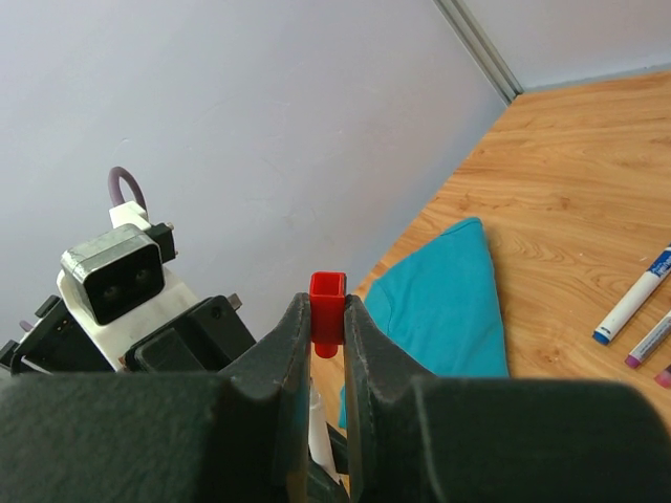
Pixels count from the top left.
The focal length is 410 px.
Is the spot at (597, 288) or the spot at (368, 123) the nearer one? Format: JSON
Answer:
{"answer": "spot at (597, 288)"}
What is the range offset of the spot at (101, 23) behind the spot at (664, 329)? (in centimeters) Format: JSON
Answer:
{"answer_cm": 27.1}
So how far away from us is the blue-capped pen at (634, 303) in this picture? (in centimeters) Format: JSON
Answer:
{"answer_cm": 37.8}
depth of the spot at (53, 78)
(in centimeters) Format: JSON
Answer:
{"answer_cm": 61.6}
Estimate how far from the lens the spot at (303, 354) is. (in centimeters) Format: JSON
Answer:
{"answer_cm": 9.5}
